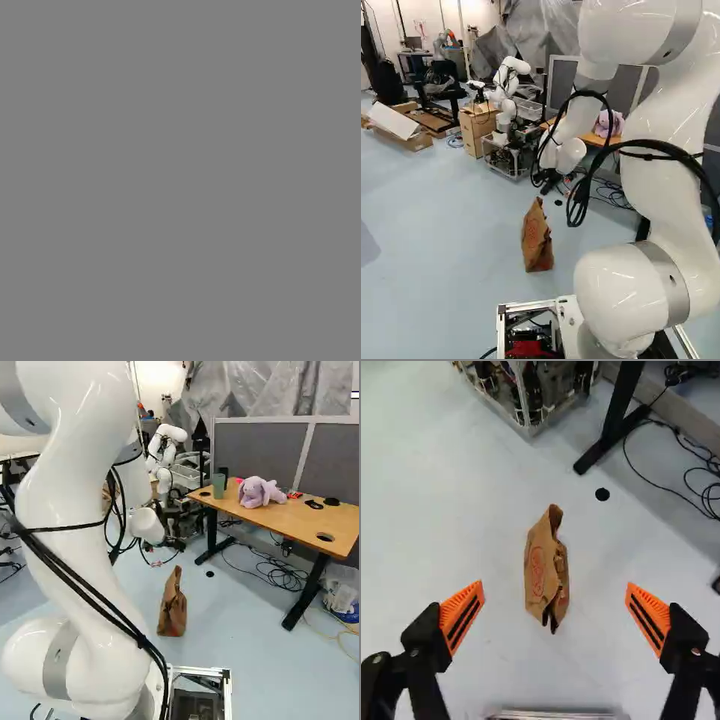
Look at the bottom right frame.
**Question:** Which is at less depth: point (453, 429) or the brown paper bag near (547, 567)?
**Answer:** brown paper bag near (547, 567)

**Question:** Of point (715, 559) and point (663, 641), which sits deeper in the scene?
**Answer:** point (715, 559)

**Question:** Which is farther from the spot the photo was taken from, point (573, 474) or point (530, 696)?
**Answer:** point (573, 474)

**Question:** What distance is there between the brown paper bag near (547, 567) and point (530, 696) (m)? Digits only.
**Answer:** 0.575

